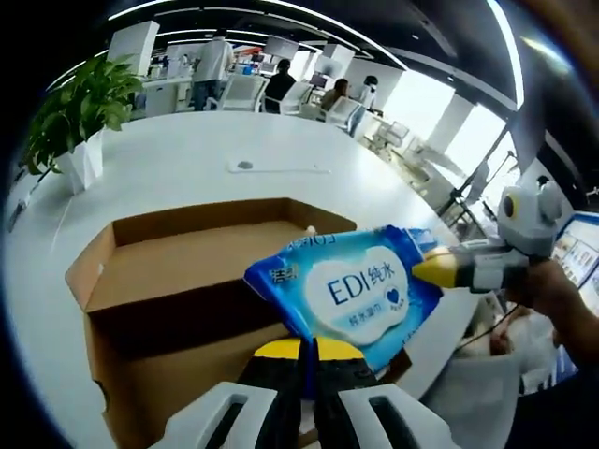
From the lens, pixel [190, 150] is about 42.7 centimeters away.
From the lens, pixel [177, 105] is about 203.8 centimeters away.
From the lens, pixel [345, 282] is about 13.9 centimeters away.
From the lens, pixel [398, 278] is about 17.0 centimeters away.
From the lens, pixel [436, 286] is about 17.7 centimeters away.
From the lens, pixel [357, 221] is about 44.7 centimeters away.
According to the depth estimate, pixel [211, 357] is 17.9 centimeters from the camera.
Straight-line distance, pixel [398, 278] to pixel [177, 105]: 370.9 centimeters.
